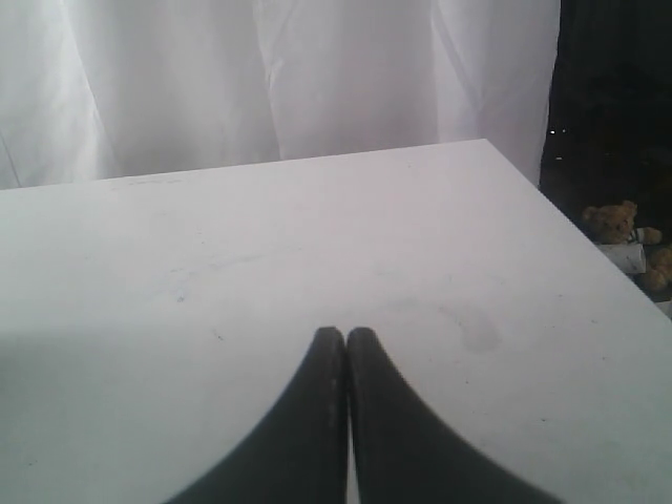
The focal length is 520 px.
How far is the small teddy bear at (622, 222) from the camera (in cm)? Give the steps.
Real size: about 13.5 cm
Edge pixels: (622, 204), (622, 243)
Size in the image = 243 - 204 = 39 px
Depth = focal length * real size / size in the image = 520 * 13.5 / 39 = 180.0 cm
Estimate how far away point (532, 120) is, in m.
0.80
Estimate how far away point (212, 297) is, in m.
0.46
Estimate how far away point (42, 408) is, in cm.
36.4
